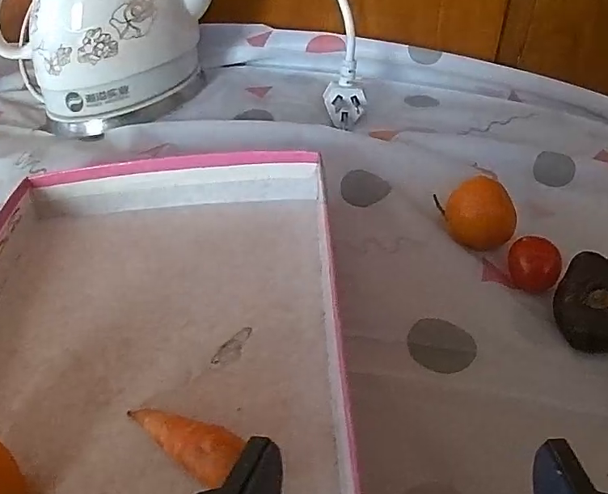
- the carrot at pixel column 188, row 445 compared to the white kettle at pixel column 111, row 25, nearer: carrot
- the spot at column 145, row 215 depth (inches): 11.0
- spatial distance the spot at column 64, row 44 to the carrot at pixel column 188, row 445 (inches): 12.6
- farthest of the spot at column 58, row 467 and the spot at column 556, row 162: spot at column 556, row 162
